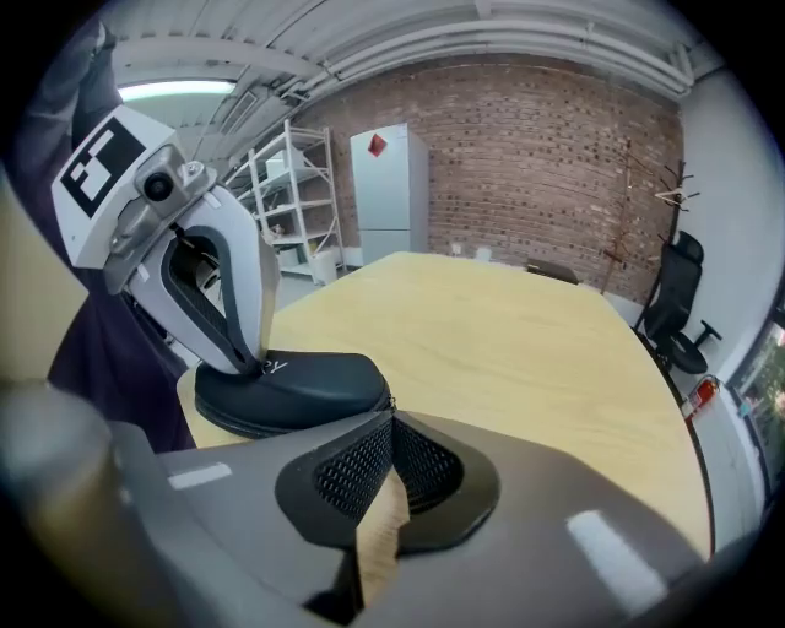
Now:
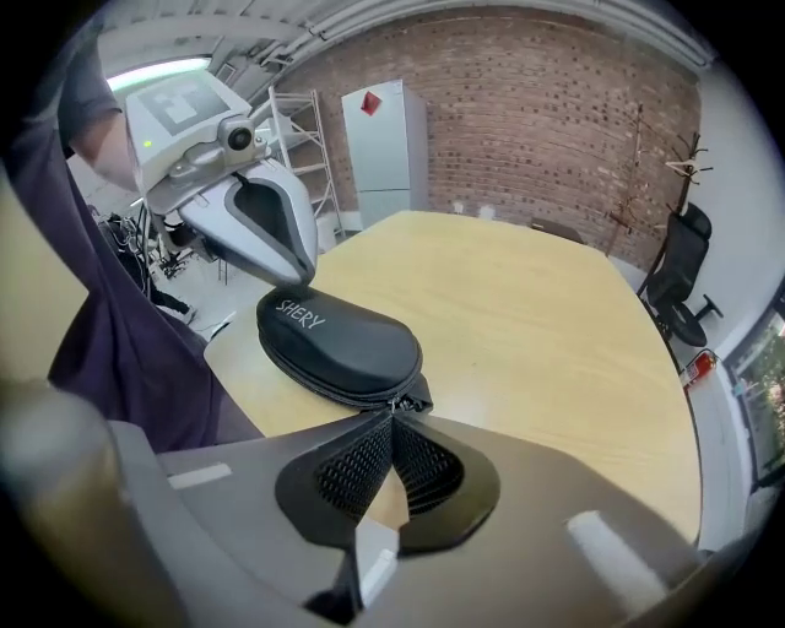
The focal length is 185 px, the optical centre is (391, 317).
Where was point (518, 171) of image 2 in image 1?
[514, 213]
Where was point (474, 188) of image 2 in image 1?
[471, 230]
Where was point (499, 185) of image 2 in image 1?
[496, 227]
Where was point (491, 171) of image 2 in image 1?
[488, 213]
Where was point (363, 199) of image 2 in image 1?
[365, 237]
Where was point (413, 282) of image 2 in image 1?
[400, 329]
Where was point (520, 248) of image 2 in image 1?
[516, 292]
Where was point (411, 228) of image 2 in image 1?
[405, 269]
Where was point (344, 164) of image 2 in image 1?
[349, 202]
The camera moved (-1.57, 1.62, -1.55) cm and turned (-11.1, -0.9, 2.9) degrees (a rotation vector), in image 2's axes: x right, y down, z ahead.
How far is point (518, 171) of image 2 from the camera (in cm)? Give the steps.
In image 1: (514, 213)
Lens distortion: too large to triangulate
Depth ≈ 116.6 cm
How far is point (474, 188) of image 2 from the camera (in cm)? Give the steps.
In image 1: (471, 230)
Lens distortion: too large to triangulate
Depth ≈ 145.4 cm
